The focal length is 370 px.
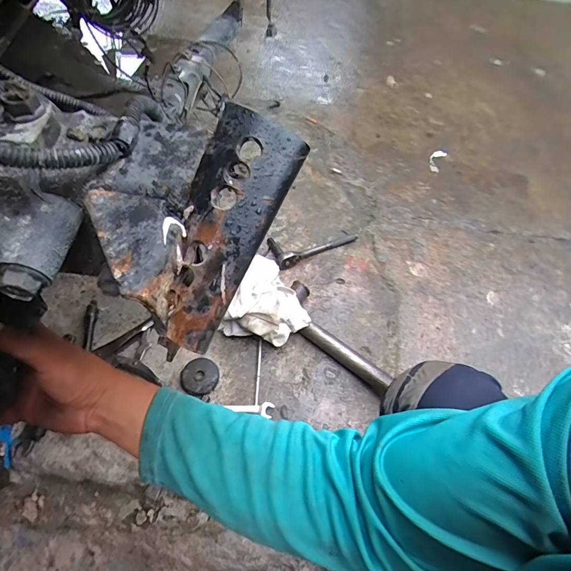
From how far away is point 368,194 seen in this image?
97.7cm

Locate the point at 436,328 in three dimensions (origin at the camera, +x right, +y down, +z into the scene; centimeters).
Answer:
(32.2, 9.2, 79.5)

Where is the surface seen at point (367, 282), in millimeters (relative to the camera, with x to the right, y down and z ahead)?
(174, -6, 789)

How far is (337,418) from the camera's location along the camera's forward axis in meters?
0.643

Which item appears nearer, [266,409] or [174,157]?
[174,157]

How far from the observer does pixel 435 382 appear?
349mm

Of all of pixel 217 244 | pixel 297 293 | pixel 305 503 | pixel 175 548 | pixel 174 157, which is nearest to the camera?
pixel 217 244

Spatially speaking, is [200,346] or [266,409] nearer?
[200,346]

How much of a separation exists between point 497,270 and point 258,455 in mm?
807

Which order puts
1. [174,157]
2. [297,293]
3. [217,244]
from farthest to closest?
[297,293], [174,157], [217,244]

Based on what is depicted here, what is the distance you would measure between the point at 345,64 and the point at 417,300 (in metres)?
0.862

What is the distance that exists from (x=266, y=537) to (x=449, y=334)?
613mm

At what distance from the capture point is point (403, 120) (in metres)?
1.164

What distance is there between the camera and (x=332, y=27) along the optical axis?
48.62 inches

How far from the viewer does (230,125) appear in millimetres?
211

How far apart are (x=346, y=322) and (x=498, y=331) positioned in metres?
0.349

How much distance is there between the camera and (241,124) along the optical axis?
209 millimetres

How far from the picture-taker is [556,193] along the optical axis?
1.102 m

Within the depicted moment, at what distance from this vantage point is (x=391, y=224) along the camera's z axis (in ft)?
3.064

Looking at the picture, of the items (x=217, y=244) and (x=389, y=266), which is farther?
(x=389, y=266)

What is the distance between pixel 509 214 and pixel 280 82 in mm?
770

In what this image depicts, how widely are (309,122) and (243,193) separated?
0.920 m

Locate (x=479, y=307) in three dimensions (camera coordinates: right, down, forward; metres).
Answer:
(0.437, 0.049, 0.839)
